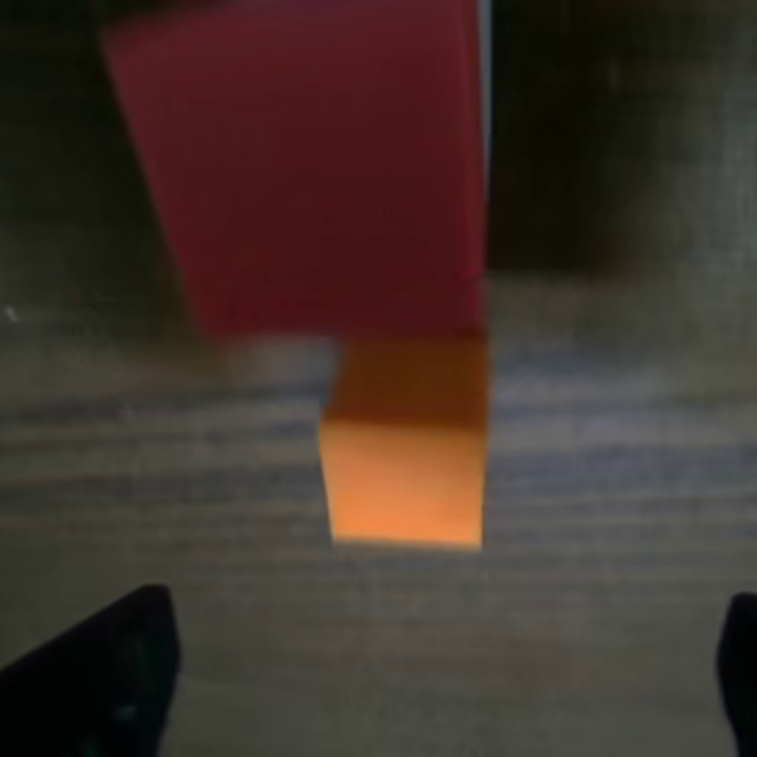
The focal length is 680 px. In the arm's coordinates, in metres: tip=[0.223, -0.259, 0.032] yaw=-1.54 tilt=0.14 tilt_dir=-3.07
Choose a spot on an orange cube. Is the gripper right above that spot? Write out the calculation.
Orange cube: pixel (404, 467)
Where the gripper would land: (446, 544)
Error right in the picture ≈ -0.006 m
Error up in the picture ≈ 0.016 m
Picture right, in the arm's axes = (cos(yaw), sin(yaw)) = (cos(-1.54), sin(-1.54)) = (0.031, -1.000)
Picture up, in the arm's axes = (-sin(yaw), cos(yaw)) = (1.000, 0.031)
Move = error right * picture right + error up * picture up = -0.006 * (0.031, -1.000) + 0.016 * (1.000, 0.031) = (0.016, 0.006) m
New position = tip + move = (0.223, -0.259) + (0.016, 0.006) = (0.239, -0.253) m
Length of the move = sqrt(0.016^2 + 0.006^2) = 0.017 m
Lined up (within 0.02 m)? 0.017 < 0.02, so yes
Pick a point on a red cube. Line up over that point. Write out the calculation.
Red cube: pixel (318, 169)
Where the gripper would land: (446, 544)
Error right in the picture ≈ -0.007 m
Error up in the picture ≈ 0.068 m
Picture right, in the arm's axes = (cos(yaw), sin(yaw)) = (cos(-1.54), sin(-1.54)) = (0.031, -1.000)
Picture up, in the arm's axes = (-sin(yaw), cos(yaw)) = (1.000, 0.031)
Move = error right * picture right + error up * picture up = -0.007 * (0.031, -1.000) + 0.068 * (1.000, 0.031) = (0.068, 0.009) m
New position = tip + move = (0.223, -0.259) + (0.068, 0.009) = (0.291, -0.250) m
Length of the move = sqrt(0.068^2 + 0.009^2) = 0.069 m
Already lined up (within 0.02 m)? 0.069 >= 0.02, so no
